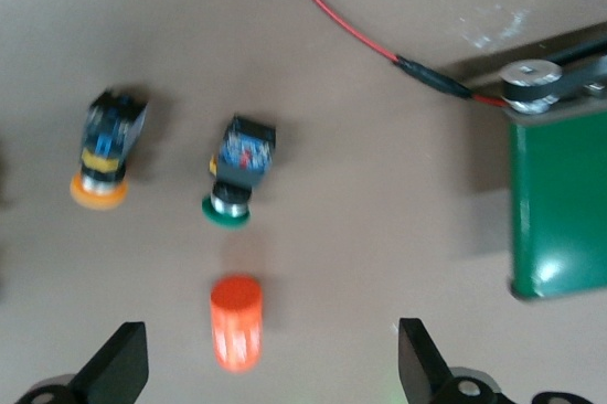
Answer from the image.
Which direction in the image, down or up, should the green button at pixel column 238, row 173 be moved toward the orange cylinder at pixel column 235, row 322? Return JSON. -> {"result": "down"}
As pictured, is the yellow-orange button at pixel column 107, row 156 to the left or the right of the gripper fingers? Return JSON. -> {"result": "left"}
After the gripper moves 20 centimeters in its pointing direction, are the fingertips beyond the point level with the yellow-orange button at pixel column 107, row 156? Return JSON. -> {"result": true}
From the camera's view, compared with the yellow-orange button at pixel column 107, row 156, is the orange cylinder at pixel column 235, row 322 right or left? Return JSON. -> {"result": "right"}
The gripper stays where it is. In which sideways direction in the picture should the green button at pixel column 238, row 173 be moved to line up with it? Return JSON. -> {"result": "right"}
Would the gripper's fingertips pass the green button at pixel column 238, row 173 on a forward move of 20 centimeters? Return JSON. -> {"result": true}
